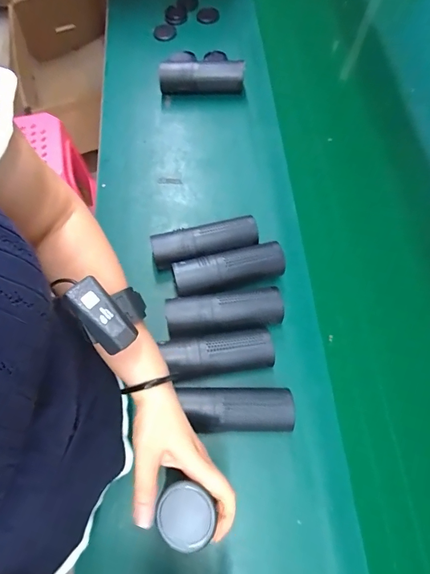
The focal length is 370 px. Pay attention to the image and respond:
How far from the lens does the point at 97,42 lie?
5.143 feet

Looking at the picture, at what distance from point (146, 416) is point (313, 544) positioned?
0.281 m

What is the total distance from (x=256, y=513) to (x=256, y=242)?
36.7 cm

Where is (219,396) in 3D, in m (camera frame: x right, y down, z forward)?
(-0.003, 0.139, 0.465)

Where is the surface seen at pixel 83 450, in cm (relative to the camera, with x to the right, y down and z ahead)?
(-12.5, 15.0, 31.8)

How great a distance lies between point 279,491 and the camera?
48.6 centimetres

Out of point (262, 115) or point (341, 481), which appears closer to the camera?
point (341, 481)

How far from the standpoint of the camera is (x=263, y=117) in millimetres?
705

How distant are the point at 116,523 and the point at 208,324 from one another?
0.279m

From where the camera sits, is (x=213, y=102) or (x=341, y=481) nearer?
(x=341, y=481)

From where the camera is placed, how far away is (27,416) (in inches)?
7.89

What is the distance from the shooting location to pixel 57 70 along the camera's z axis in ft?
5.341

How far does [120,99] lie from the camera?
2.483ft

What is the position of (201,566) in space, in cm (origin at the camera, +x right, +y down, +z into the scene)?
(-2.4, 33.3, 43.3)

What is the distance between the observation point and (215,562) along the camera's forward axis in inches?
17.19

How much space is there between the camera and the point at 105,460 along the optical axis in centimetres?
36.3

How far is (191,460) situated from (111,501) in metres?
0.203

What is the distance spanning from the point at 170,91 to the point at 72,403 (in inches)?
26.77

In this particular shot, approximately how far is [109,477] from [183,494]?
4.33 inches

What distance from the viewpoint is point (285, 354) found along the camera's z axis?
0.559 m
